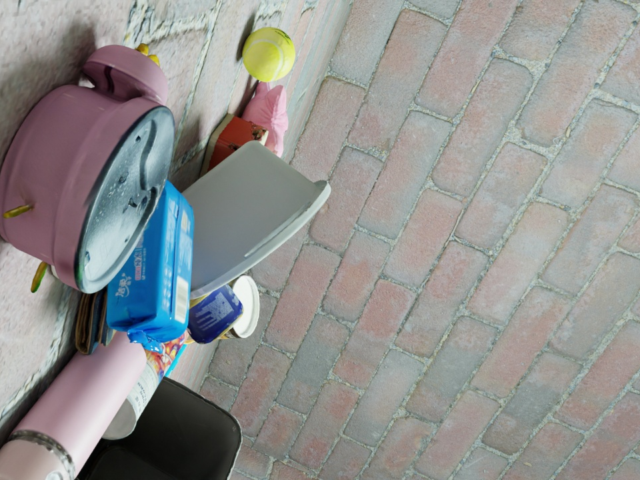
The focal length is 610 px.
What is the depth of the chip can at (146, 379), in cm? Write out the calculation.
Edge pixels: (186, 330), (117, 439)
Physical size across the line of sight ≈ 16.4 cm
Size in the image = √((186 - 117)² + (439 - 330)²) = 129 px
Depth = focal length × physical size / size in the image = 610 × 16.4 / 129 = 77.6 cm
